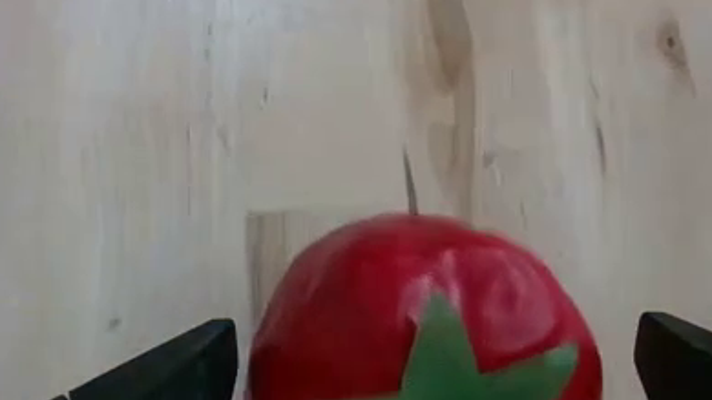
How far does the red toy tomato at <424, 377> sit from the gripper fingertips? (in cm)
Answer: 2.1
